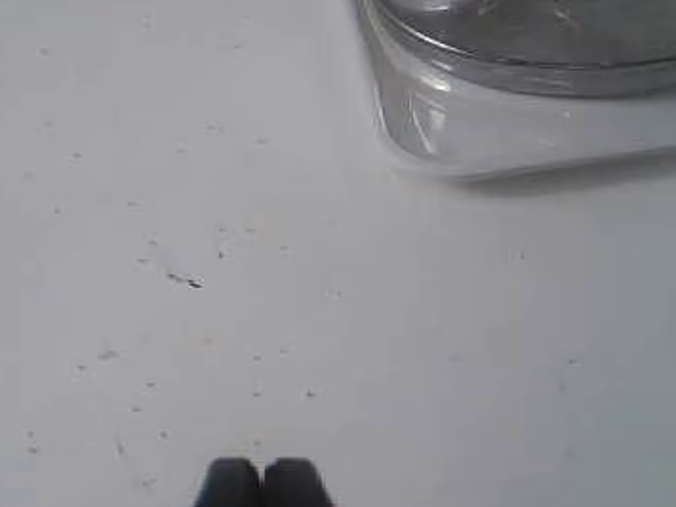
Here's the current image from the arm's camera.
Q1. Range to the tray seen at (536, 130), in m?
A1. The camera is 0.358 meters from the tray seen at (536, 130).

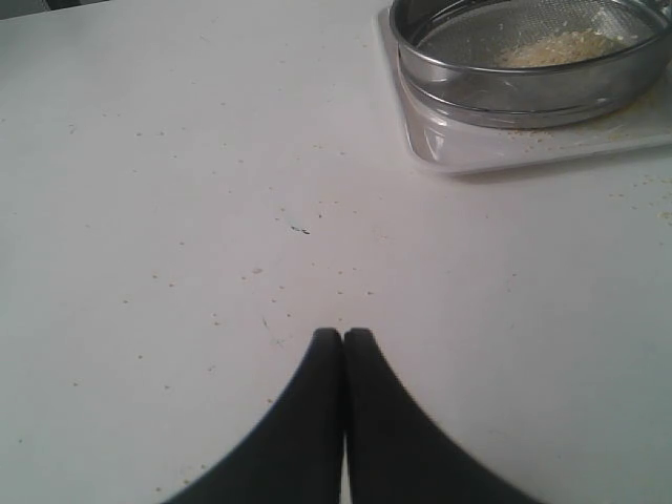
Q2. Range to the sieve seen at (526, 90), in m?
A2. The camera is 0.324 meters from the sieve seen at (526, 90).

